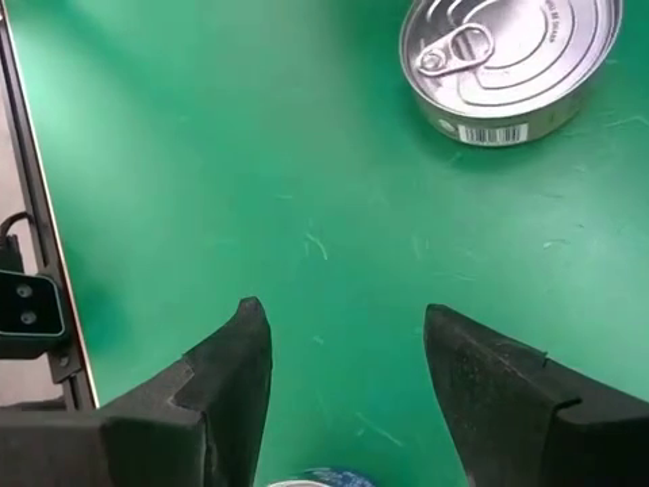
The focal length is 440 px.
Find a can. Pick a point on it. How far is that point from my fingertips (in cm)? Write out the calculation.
Where the fingertips would meet: at (353, 321), depth: about 10.9 cm
Can: at (502, 56), depth: about 18.1 cm
Forward = object depth - fingertip depth = 18.1 - 10.9 = 7.2 cm
Right of the fingertips: about 6.9 cm
Down from the fingertips: about -9.8 cm
Total distance = sqrt(forward^2 + right^2 + down^2) = sqrt(7.2^2 + 6.9^2 + (-9.8)^2) = 14.0 cm
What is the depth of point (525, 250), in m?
0.188
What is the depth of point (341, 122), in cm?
23.9
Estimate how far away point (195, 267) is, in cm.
25.3
